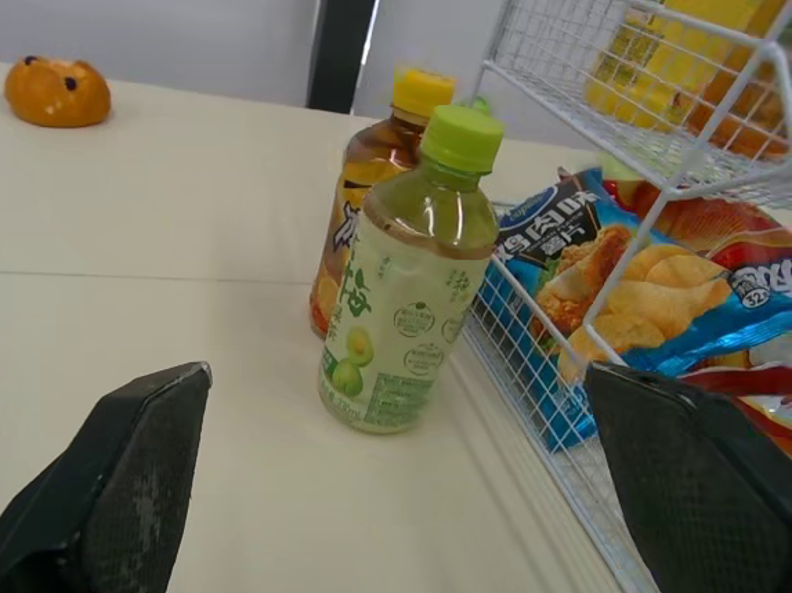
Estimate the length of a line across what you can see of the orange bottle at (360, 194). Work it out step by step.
True size ≈ 12.9 cm
Opposite edges: (315, 279), (426, 72)
Size in pixels = √((426 − 315)² + (279 − 72)²) = 235 px
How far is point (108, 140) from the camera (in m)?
0.485
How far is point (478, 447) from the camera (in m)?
0.291
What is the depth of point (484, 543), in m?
0.245
